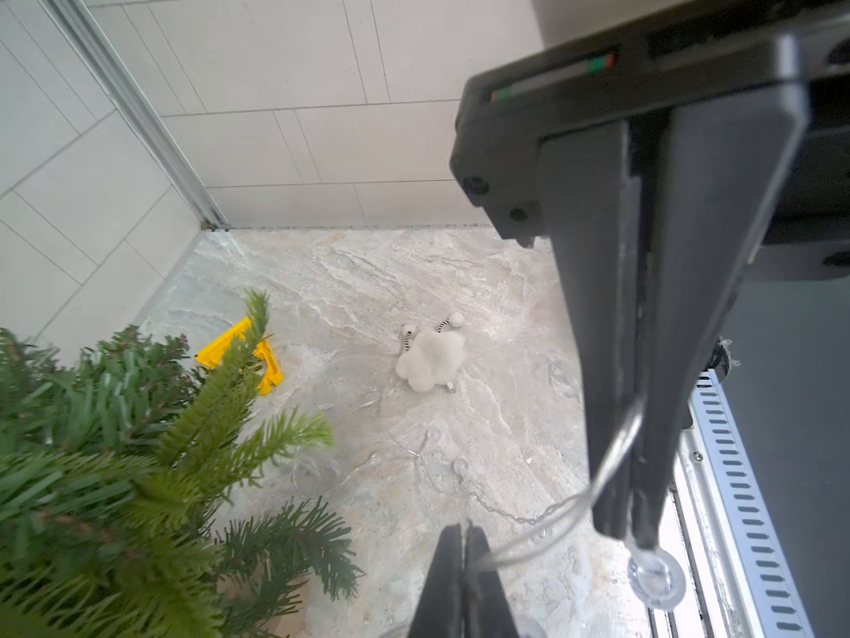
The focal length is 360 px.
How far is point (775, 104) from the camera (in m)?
0.06
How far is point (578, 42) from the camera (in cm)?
8.8
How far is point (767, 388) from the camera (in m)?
0.43
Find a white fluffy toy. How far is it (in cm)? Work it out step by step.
Position in the image: (433, 355)
Endpoints: (403, 350), (464, 352)
Size in the image = √((464 - 403)² + (352 - 350)²) = 61 px
Real size ≈ 8.1 cm
Depth = focal length × real size / size in the image = 360 × 8.1 / 61 = 47.8 cm
